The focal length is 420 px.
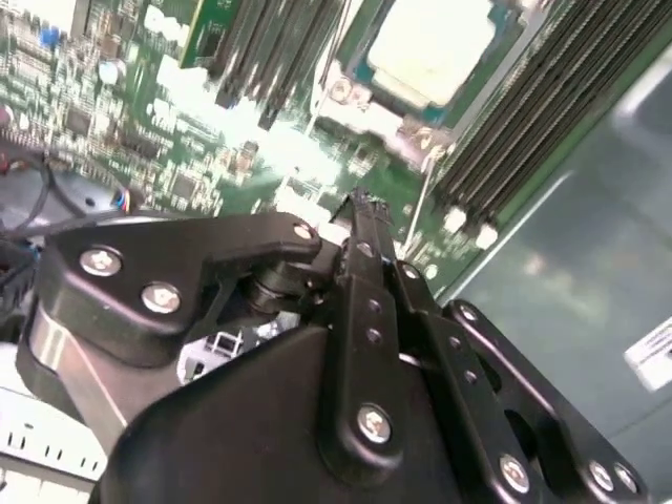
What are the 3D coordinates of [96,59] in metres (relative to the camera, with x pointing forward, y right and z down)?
(0.190, -0.110, -0.088)

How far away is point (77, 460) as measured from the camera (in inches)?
8.80

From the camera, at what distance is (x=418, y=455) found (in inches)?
2.73

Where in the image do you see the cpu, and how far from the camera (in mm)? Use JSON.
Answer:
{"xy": [436, 47], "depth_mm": 176}

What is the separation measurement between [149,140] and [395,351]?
0.182 m

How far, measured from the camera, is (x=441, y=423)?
7.9cm

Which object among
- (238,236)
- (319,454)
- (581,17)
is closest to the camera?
(319,454)

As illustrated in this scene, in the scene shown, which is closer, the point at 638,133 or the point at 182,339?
the point at 182,339

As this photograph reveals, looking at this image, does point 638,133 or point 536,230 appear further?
point 536,230

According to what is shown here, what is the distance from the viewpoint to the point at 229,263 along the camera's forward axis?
0.299 feet

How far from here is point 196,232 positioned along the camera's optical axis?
9.1 cm

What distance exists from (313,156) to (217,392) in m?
0.165

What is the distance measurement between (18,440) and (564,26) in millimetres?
330

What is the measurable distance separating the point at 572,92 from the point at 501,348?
0.142m

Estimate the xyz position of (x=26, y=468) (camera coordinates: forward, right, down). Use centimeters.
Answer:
(22.9, -17.1, 12.2)

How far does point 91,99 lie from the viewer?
200 millimetres

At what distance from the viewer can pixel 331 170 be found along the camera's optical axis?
21.6cm

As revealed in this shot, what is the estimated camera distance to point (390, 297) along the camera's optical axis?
10.1cm
